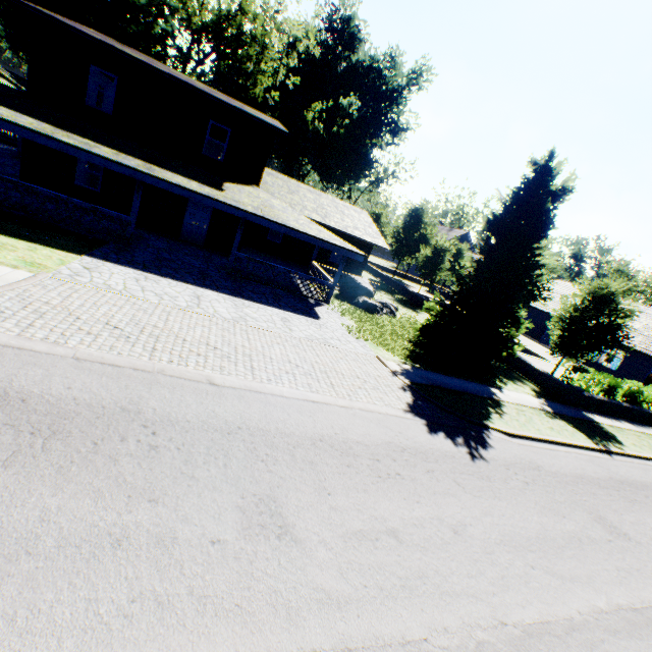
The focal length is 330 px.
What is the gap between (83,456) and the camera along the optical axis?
4.14 meters

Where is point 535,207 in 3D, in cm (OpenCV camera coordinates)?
(916, -519, 1426)

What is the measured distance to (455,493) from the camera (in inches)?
247

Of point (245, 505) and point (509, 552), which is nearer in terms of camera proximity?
point (245, 505)

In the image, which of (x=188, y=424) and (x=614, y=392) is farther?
(x=614, y=392)

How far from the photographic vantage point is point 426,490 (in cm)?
604

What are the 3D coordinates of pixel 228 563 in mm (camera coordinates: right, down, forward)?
(-1085, 2654, 3637)

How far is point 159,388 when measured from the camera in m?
5.86

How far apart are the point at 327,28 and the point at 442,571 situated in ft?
240

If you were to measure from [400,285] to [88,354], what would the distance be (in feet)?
93.3

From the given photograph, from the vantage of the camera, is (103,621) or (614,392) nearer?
(103,621)

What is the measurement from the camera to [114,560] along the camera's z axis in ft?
10.7

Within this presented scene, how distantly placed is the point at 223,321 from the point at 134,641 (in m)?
7.61

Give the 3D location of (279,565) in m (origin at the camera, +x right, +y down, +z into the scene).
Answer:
(-0.54, 2.81, 3.82)

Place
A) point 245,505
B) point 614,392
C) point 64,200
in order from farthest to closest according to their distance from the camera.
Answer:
point 614,392 > point 64,200 > point 245,505

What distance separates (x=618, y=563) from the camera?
244 inches

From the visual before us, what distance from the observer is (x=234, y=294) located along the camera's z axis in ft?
40.7

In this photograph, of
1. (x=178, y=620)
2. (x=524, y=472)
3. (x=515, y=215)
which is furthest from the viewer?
(x=515, y=215)

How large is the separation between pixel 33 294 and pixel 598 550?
1271cm

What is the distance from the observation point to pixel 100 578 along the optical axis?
310 cm

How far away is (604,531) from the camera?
704cm

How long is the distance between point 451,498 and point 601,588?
102 inches

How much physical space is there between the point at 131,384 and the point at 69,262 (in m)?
6.34
